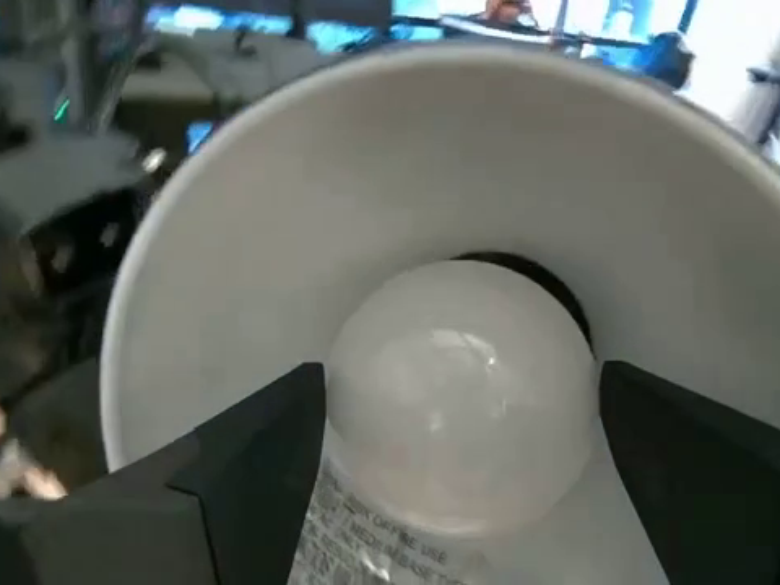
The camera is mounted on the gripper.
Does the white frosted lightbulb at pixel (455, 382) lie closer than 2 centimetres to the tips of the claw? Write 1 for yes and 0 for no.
1
